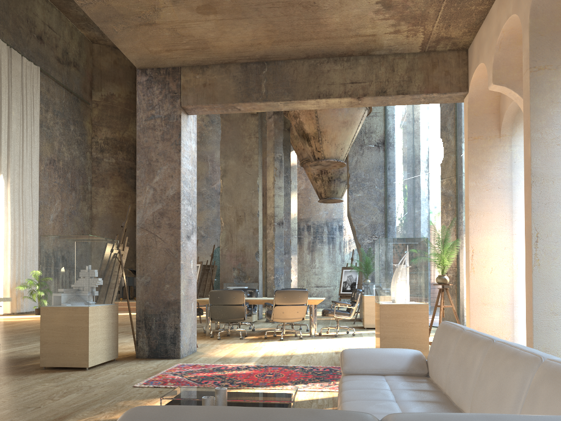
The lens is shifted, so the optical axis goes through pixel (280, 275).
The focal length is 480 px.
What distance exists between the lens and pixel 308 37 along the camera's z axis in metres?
5.62

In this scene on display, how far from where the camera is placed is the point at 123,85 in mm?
21785

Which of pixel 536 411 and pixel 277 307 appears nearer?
pixel 536 411

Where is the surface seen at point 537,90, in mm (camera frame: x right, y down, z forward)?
(2151, -1550, 4026)

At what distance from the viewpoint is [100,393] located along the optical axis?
14.1 ft

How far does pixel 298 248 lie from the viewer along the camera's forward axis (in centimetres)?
1964

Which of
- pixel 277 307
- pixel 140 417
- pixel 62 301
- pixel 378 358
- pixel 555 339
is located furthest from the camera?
pixel 62 301

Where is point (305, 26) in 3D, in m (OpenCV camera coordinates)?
(0.28, -2.78, 5.37)

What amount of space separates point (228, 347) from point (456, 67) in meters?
4.94

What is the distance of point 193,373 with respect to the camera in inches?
205

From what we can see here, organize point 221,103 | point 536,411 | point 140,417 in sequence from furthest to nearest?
1. point 221,103
2. point 536,411
3. point 140,417

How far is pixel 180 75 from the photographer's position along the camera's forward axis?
637 centimetres

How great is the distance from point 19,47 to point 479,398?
62.5 ft

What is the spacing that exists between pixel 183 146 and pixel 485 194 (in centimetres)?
393

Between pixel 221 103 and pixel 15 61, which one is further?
pixel 15 61

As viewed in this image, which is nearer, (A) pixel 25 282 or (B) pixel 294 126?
(B) pixel 294 126

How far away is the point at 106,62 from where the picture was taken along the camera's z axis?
21.3m

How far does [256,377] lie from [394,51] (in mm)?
4293

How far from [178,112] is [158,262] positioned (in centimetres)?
200

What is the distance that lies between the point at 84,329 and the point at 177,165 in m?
2.41

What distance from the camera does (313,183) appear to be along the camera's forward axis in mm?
15427

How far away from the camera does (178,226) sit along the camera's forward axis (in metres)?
6.33

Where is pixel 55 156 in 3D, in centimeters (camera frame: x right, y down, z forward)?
(-855, -451, 1825)
